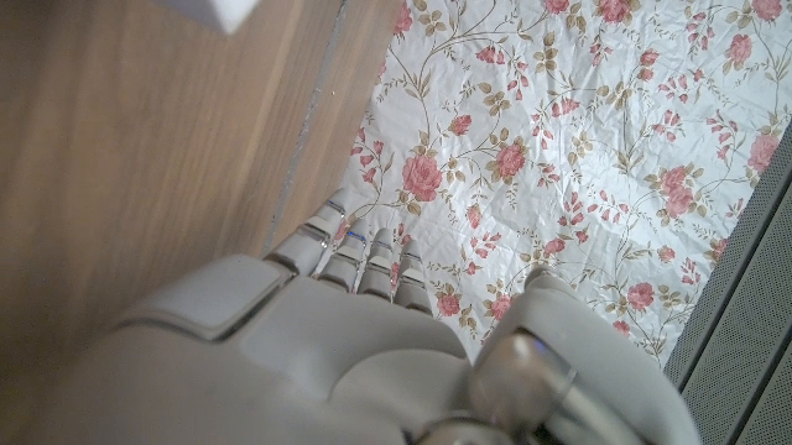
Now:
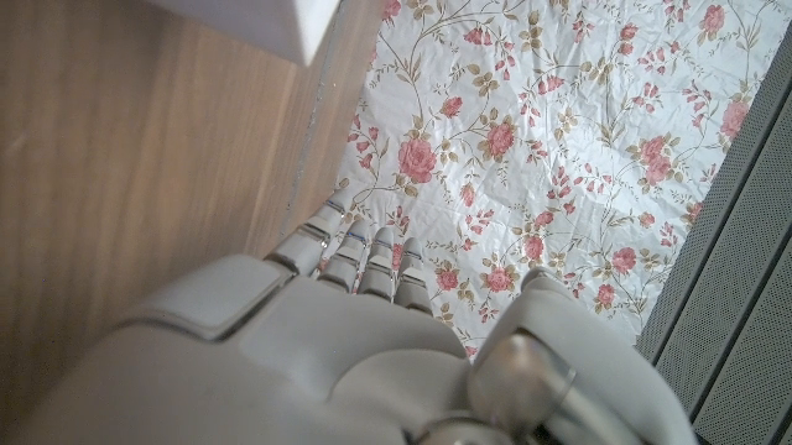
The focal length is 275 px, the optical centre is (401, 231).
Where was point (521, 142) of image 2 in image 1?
[532, 165]
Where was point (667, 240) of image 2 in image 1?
[689, 277]
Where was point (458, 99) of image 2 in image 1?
[467, 117]
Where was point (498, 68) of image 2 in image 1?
[510, 88]
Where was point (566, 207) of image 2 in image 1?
[578, 235]
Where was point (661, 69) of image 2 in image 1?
[683, 97]
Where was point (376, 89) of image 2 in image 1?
[384, 103]
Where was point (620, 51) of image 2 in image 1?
[640, 76]
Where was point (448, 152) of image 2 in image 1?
[455, 171]
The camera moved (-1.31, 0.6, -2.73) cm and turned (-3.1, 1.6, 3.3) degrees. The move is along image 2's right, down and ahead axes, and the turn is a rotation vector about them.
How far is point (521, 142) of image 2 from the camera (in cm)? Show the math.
Same point in image 1: (532, 165)
Lens distortion: small
Without the rotation = (532, 165) rotated by (3.1, -1.6, -3.3) degrees = (520, 143)
Shift in x = 520 - 521 = -1 px, too small to triangulate
Estimated depth ≈ 57.3 cm
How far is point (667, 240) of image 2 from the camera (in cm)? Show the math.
Same point in image 1: (689, 277)
Lens distortion: small
Without the rotation = (689, 277) rotated by (3.1, -1.6, -3.3) degrees = (673, 245)
Shift in x = 673 - 667 = 6 px, too small to triangulate
Estimated depth ≈ 64.5 cm
